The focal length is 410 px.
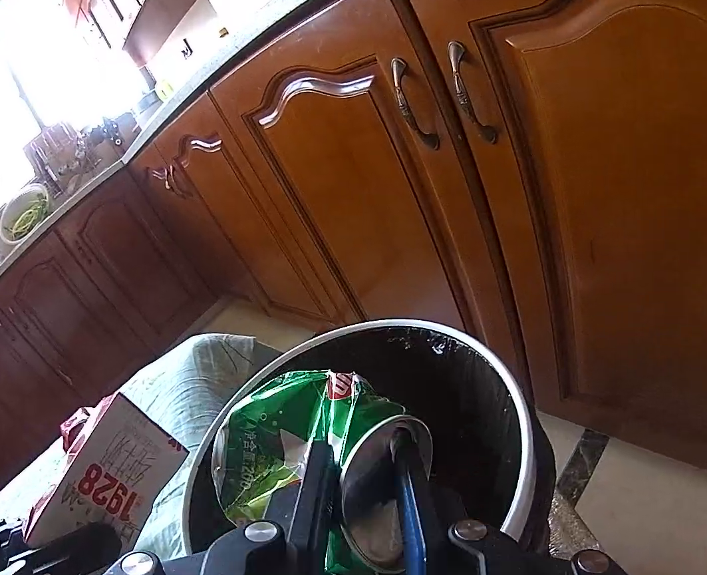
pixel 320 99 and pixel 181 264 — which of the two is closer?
pixel 320 99

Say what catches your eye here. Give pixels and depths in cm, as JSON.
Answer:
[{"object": "crushed green can", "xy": [284, 442], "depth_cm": 14.4}, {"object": "carton", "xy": [111, 476], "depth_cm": 15.2}]

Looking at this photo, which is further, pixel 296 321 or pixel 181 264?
pixel 181 264

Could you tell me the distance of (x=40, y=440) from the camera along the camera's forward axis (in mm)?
1164

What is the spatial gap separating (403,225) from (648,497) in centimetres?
56.5

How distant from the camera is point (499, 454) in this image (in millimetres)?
203

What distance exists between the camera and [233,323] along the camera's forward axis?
1.434m

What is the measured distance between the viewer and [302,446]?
142 millimetres

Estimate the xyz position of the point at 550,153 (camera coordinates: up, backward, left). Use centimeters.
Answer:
(13.6, -35.2, -18.8)

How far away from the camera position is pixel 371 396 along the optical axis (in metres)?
0.139

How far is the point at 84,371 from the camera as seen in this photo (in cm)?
129.7

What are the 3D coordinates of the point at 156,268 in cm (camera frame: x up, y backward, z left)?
(9.3, -145.6, 75.7)

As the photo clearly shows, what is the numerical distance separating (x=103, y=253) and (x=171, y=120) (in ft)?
2.434

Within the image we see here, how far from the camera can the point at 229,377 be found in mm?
417

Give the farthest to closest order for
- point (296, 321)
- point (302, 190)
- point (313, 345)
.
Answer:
1. point (296, 321)
2. point (302, 190)
3. point (313, 345)

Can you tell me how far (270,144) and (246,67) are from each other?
146 mm

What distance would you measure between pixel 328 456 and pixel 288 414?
0.042 metres

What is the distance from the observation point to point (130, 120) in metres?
1.555
